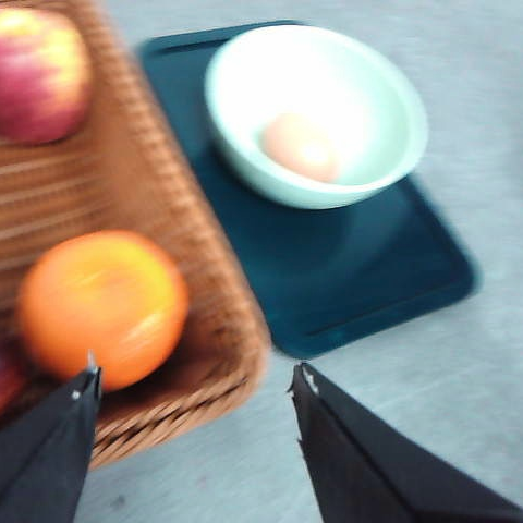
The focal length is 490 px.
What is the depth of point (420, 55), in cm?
45.4
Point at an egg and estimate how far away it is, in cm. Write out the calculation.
Location: (293, 142)
Opposite edges: (266, 125), (338, 166)
Span in the image = sqrt((338 - 266)^2 + (166 - 125)^2) = 83 px
Physical span: about 6.1 cm
Depth = focal length * physical span / span in the image = 490 * 6.1 / 83 = 36.0 cm
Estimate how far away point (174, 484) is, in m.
0.253
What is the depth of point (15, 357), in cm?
21.8
